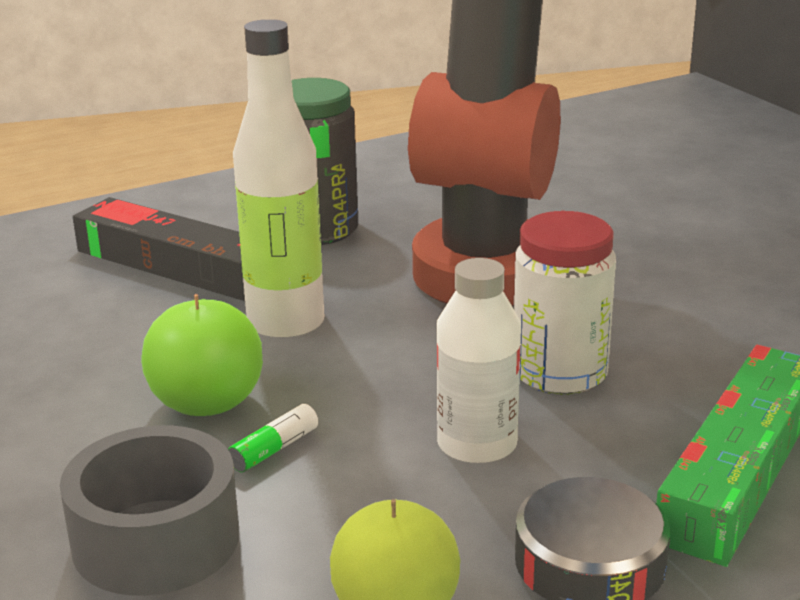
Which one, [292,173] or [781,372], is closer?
[781,372]

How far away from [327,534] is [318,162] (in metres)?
0.397

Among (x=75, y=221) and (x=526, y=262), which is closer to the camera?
(x=526, y=262)

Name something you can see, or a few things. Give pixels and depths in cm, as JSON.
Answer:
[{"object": "box", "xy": [162, 245], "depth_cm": 103.9}, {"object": "jar", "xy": [564, 301], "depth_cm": 84.5}]

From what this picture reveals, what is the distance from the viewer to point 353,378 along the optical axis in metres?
0.910

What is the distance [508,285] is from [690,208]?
260 millimetres

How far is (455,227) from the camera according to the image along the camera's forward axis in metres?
0.997

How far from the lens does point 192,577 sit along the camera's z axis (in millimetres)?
716

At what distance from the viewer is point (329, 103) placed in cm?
104.5

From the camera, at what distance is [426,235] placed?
3.399ft

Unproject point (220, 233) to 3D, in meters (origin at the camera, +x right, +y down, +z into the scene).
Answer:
(-0.147, -0.055, 1.046)

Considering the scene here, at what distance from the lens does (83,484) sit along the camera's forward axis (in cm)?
73.6

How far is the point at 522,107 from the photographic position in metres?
0.937

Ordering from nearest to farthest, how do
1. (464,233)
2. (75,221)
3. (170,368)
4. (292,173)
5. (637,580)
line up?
1. (637,580)
2. (170,368)
3. (292,173)
4. (464,233)
5. (75,221)

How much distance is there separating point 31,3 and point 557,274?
3.072m

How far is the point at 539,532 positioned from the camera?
70.0 cm

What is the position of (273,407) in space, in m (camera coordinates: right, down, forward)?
(-0.087, 0.074, 0.879)

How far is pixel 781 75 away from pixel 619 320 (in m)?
0.533
